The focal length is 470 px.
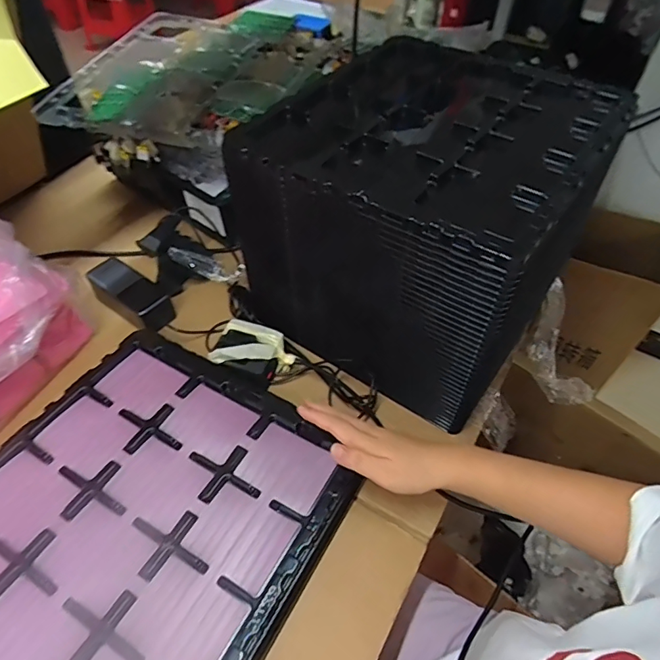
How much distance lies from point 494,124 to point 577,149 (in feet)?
0.328

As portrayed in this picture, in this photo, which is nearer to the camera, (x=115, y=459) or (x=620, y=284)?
(x=115, y=459)

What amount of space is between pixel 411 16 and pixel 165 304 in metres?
1.323

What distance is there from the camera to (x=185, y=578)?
1.429 ft

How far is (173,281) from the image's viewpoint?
2.385ft

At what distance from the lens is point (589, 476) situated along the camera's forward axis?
0.454m

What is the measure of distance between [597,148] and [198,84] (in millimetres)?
581

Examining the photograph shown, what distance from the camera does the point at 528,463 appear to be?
46.8 cm

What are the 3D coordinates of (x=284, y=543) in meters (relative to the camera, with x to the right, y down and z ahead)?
(-0.043, 0.204, 0.452)

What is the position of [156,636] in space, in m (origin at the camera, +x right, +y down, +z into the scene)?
(-0.148, 0.261, 0.404)

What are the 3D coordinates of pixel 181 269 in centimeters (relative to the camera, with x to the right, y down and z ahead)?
(-22.6, -9.3, 72.3)

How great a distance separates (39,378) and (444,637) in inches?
22.80

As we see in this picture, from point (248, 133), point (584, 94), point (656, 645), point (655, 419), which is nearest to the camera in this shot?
point (656, 645)

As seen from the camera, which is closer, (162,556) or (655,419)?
(162,556)

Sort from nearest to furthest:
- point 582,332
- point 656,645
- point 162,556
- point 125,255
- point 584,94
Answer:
point 656,645, point 162,556, point 584,94, point 125,255, point 582,332

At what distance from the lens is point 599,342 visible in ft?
4.247

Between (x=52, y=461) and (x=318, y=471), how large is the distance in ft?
0.927

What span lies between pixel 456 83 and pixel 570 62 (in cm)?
95.8

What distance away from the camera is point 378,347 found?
56.9 cm

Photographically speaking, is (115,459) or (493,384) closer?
(115,459)

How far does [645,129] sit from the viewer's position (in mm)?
1147

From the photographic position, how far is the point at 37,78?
37.1 cm

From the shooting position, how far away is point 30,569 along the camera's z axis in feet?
1.426
